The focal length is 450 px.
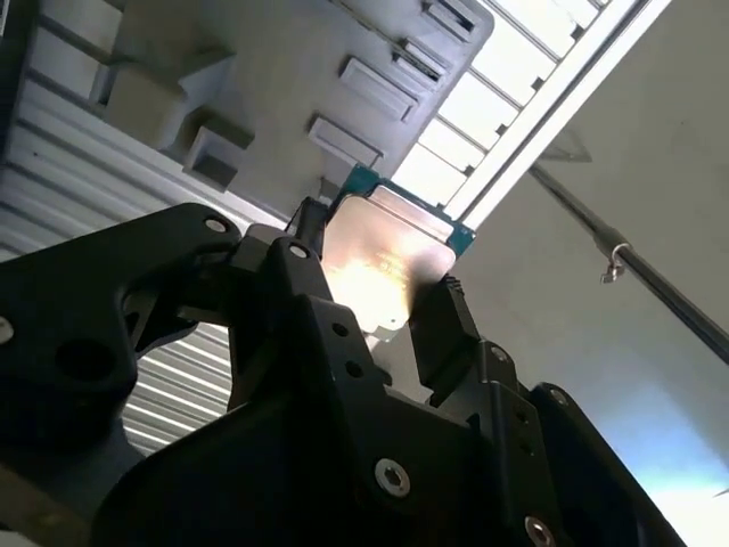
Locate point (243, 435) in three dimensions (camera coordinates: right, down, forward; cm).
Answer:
(-1.8, 2.5, 6.8)

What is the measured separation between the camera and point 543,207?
1.296 m

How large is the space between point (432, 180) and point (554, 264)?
1.167 m

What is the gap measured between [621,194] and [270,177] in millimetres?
1228

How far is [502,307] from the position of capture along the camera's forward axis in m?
1.489

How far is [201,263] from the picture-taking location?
9.9 centimetres

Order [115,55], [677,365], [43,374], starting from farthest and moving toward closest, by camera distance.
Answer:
[677,365]
[115,55]
[43,374]

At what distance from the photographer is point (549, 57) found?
0.325m

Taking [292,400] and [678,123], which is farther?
[678,123]

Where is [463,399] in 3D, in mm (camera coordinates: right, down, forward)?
(23, 30, 106)

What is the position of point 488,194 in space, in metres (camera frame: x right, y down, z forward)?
(0.105, -0.066, 0.379)

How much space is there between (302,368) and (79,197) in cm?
38.0

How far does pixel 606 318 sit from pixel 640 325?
13.9cm

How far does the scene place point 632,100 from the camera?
1.135 meters

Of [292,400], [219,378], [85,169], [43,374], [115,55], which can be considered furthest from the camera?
[219,378]

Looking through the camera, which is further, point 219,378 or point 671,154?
point 671,154

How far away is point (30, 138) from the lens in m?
0.347

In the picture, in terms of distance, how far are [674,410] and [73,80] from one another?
2199mm

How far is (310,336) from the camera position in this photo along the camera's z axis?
0.267 feet

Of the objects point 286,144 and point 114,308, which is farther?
point 286,144

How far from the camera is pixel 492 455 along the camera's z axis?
7.9 centimetres

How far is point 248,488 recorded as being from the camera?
61mm

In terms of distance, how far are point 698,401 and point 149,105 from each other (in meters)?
2.210
